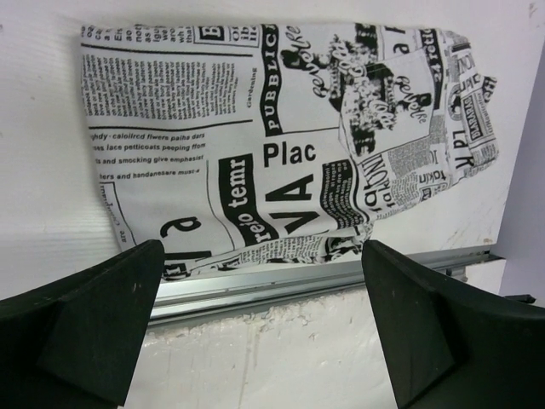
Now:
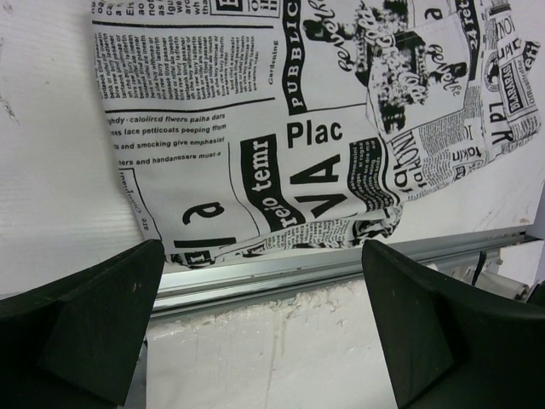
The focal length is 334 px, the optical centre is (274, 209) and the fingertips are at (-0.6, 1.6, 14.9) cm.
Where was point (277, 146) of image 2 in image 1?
[253, 165]
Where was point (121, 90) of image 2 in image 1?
[105, 108]
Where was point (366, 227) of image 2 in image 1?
[338, 244]
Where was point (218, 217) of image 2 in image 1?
[195, 231]
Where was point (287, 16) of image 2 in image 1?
[266, 46]
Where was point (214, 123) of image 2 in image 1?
[194, 141]
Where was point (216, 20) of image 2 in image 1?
[199, 47]
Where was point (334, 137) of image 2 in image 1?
[307, 158]
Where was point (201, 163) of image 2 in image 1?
[180, 179]
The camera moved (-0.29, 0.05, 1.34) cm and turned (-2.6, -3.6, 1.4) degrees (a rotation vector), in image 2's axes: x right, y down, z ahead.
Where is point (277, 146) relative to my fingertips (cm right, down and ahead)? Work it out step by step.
In image 1: (253, 165)
Lens distortion: small
Corrected for the turn = (253, 165) rotated by (2.6, 3.6, -1.4) degrees = (273, 150)
Disparity in x = 273 - 277 = -4 px, too small to triangulate
Estimated depth ≈ 26.0 cm
Right of the camera = (x - centre x) × depth / focal length = (277 - 274) × 26.0 / 334 = 0.2 cm
Down from the camera = (y - centre y) × depth / focal length = (146 - 209) × 26.0 / 334 = -4.9 cm
Offset = (right, down, depth) - fingertips = (0.2, -4.9, 26.0) - (-0.6, 1.6, 14.9) = (0.8, -6.5, 11.1) cm
Is that point where the fingertips would close? no
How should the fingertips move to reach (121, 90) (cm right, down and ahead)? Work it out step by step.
In image 1: (105, 108)
Lens distortion: small
Corrected for the turn = (105, 108) rotated by (2.6, 3.6, -1.4) degrees = (126, 98)
Disparity in y = 98 - 90 = 8 px, too small to triangulate
Estimated depth ≈ 20.6 cm
Right of the camera ≈ -9.6 cm
Down from the camera ≈ -7.4 cm
Offset = (right, down, depth) - fingertips = (-9.6, -7.4, 20.6) - (-0.6, 1.6, 14.9) = (-9.0, -9.0, 5.7) cm
Is that point where the fingertips would close? no
